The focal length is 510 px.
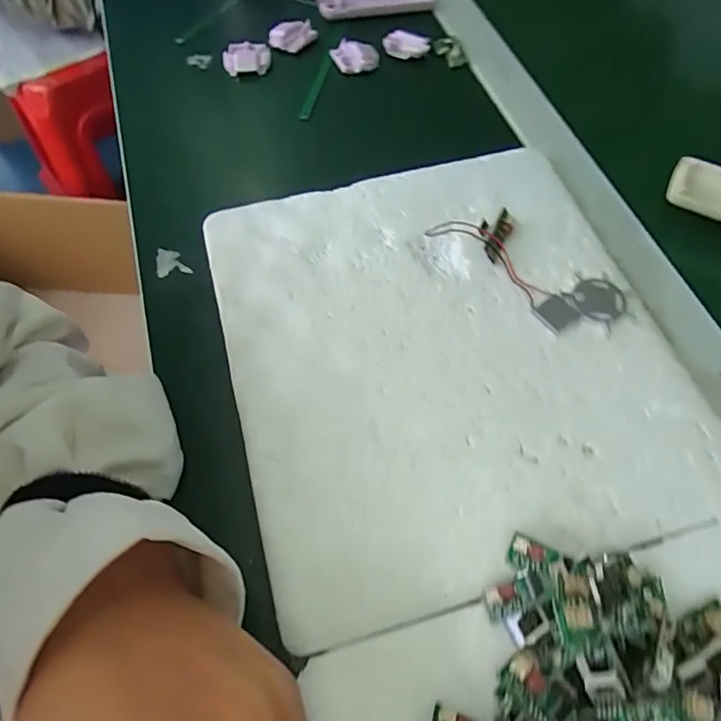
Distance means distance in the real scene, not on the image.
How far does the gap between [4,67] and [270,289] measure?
0.869 metres

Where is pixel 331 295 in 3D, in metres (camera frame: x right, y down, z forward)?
(-0.018, -0.040, 0.312)

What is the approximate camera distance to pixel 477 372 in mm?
285

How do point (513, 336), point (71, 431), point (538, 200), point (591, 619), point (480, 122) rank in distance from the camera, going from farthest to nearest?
point (480, 122) > point (538, 200) > point (513, 336) > point (71, 431) > point (591, 619)

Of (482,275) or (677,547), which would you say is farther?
(482,275)

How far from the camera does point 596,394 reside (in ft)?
0.914

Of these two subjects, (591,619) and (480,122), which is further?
(480,122)

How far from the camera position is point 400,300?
311mm

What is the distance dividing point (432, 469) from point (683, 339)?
18.3cm

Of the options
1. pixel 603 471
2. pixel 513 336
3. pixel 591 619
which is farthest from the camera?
pixel 513 336

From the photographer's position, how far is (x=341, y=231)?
0.329 meters

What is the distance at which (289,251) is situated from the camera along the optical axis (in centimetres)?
32.4

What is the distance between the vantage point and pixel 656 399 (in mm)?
276

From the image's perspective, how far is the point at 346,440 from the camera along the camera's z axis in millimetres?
268

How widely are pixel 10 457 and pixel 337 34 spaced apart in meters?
0.421

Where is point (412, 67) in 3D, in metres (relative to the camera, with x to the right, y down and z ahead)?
(0.045, -0.253, 0.436)

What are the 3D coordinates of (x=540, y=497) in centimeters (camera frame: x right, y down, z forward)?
(9.0, 6.8, 25.2)

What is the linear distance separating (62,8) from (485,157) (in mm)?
788

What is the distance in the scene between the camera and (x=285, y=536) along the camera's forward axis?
24.7cm

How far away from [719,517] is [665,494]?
0.027 metres

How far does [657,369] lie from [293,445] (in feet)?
0.683

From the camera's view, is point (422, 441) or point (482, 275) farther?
point (482, 275)

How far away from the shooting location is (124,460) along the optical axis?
0.237 metres
